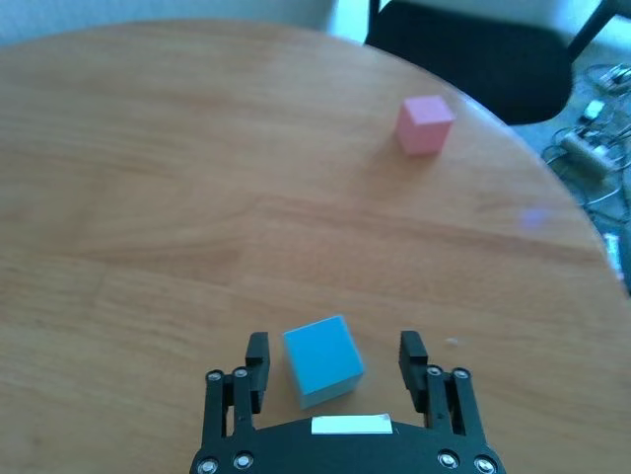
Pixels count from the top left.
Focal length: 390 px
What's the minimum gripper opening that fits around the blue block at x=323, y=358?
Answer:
3.2 centimetres
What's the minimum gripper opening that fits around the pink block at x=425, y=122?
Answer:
4.2 centimetres
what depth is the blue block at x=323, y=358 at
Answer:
17.5 centimetres
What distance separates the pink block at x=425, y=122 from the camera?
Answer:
27.5 centimetres
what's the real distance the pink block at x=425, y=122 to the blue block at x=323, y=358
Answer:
18.6 centimetres
